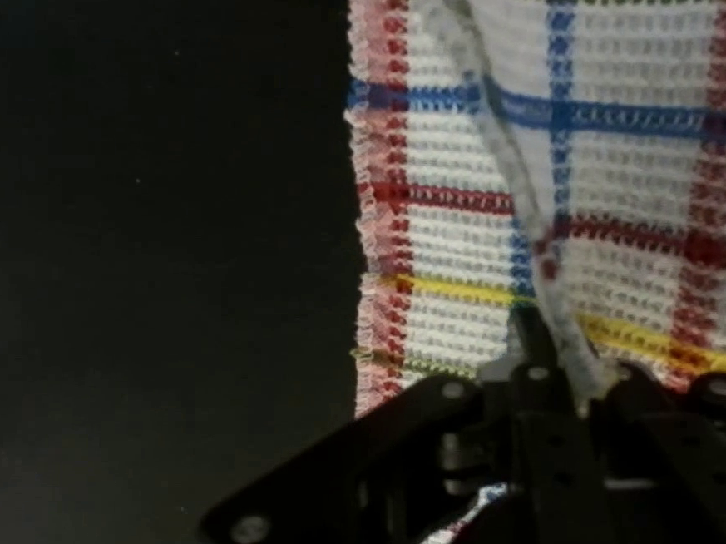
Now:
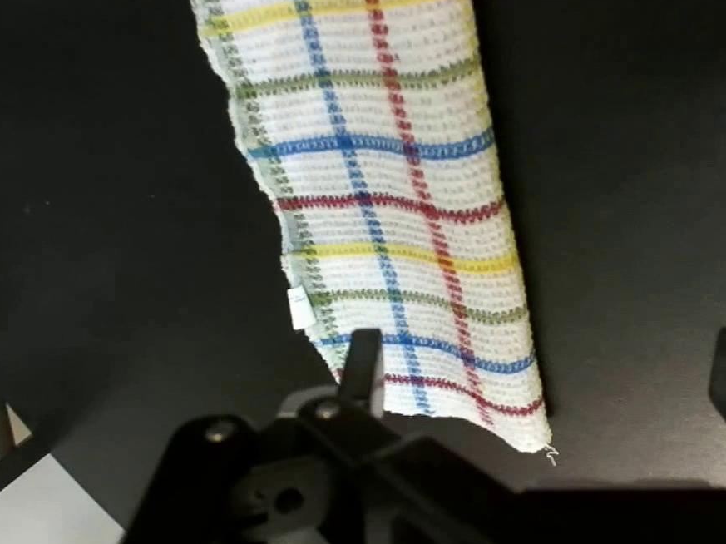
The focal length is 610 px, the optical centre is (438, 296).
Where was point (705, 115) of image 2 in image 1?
out of view
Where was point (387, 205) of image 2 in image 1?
[598, 239]
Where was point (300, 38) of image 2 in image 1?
out of view
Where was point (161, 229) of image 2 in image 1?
[129, 228]
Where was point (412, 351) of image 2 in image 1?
hidden
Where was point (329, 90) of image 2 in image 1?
[567, 7]
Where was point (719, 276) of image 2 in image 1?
out of view
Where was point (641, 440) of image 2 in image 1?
out of view
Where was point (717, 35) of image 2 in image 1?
out of view
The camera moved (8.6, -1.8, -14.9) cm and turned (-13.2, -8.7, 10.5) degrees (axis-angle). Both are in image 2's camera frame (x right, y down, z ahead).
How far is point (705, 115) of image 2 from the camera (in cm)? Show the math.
Same point in image 1: out of view, so can't triangulate
Estimated depth ≈ 21.9 cm
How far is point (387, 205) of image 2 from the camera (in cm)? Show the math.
Same point in image 1: (598, 239)
Lens distortion: small
Without the rotation = (598, 239) rotated by (13.2, 8.7, -10.5) degrees = (686, 43)
Disparity in x = 686 − 387 = 299 px
Pixels from centre = 686 − 438 = 248 px
Depth = (focal length × move right − pixels from centre × move ahead) ÷ disparity = (610 × 8.6 − 248 × (-14.9)) ÷ 299 = (5246 − (-3695.2)) ÷ 299 = 8941.2 ÷ 299 = 29.9 cm
